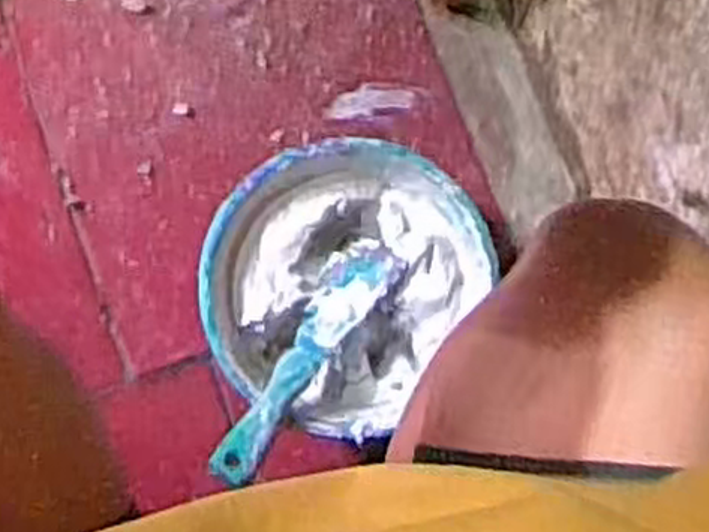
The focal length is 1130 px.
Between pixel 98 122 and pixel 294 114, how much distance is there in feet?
0.478

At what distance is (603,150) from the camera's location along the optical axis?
0.797 meters

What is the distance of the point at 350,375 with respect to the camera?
2.636 feet

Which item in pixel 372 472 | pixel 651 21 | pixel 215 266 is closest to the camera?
pixel 372 472

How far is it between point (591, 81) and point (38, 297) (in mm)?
413

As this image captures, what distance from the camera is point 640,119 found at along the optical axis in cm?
71.8

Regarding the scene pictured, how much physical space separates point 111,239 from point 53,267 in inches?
1.83

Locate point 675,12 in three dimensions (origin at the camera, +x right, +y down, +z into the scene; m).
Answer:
(0.179, -0.142, 0.642)

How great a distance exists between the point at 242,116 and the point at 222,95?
0.070ft

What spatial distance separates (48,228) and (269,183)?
172mm

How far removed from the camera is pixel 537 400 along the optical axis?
0.547m

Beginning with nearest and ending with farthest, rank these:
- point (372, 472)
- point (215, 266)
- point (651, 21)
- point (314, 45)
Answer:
point (372, 472) → point (651, 21) → point (215, 266) → point (314, 45)

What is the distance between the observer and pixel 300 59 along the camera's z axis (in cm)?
84.4

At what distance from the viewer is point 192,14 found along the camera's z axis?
2.727 feet

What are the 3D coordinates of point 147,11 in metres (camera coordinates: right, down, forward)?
(-0.153, -0.189, 0.825)

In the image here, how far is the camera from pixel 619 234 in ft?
1.757

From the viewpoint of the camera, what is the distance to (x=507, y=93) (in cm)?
86.9

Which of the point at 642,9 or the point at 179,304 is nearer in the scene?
the point at 642,9

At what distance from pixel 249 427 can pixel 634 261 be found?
301mm

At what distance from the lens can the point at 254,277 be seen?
773 millimetres

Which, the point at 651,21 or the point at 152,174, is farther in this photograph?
the point at 152,174

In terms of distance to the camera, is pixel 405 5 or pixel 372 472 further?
pixel 405 5

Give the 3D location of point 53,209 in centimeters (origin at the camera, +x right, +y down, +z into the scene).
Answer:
(-21.8, -4.1, 80.3)
